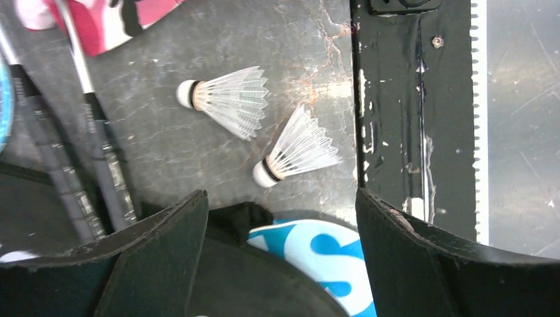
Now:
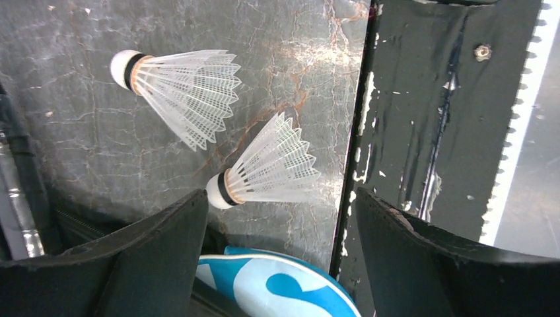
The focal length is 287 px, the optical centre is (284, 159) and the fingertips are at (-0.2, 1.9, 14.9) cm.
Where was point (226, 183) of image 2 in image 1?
[269, 166]
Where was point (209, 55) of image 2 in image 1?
[245, 74]
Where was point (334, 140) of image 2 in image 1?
[343, 123]
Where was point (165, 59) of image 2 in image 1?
[215, 81]
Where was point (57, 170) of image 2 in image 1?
[137, 180]
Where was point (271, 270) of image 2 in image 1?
[313, 232]
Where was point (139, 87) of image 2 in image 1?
[199, 103]
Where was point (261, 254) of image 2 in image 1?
[303, 220]
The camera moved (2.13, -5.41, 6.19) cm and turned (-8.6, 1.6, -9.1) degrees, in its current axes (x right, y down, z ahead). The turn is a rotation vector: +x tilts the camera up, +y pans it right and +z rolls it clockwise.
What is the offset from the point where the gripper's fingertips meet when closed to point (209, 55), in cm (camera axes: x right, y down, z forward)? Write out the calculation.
Same point in image 1: (245, 74)
Lens distortion: small
With the camera's turn undone = (245, 74) rotated by (8.6, -1.6, 9.1) degrees = (253, 18)
Shift in x = 253 - 209 = 44 px
Pixels from centre = 253 - 284 = -31 px
Depth = (focal length * move right - pixels from centre * move ahead) / shift = (287 * 2.13 - (-31) * 6.19) / 44 = (611.31 - (-191.89)) / 44 = 803.2 / 44 = 18.3 cm
Right of the camera = (x - centre x) * depth / focal length = (209 - 284) * 18.3 / 287 = -4.8 cm
Down from the camera = (y - centre y) * depth / focal length = (55 - 159) * 18.3 / 287 = -6.6 cm
Offset = (right, down, depth) - fingertips = (-4.8, -6.6, 18.3) - (-0.2, 1.9, 14.9) = (-4.6, -8.5, 3.4) cm
Would closing now pinch that exact spot? no
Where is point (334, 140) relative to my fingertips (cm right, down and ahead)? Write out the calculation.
Same point in image 1: (343, 123)
Lens distortion: small
With the camera's turn undone = (343, 123) rotated by (8.6, -1.6, 9.1) degrees = (345, 88)
Shift in y = 88 - 140 = -52 px
Pixels from centre = 88 - 159 = -71 px
Depth = (focal length * move down - pixels from centre * move ahead) / shift = (287 * (-5.41) - (-71) * 6.19) / (-52) = (-1552.67 - (-439.49)) / (-52) = -1113.18 / (-52) = 21.4 cm
Right of the camera = (x - centre x) * depth / focal length = (334 - 284) * 21.4 / 287 = 3.7 cm
Down from the camera = (y - centre y) * depth / focal length = (140 - 159) * 21.4 / 287 = -1.4 cm
Offset = (right, down, depth) - fingertips = (3.7, -1.4, 21.4) - (-0.2, 1.9, 14.9) = (3.9, -3.3, 6.5) cm
Would closing now pinch that exact spot? no
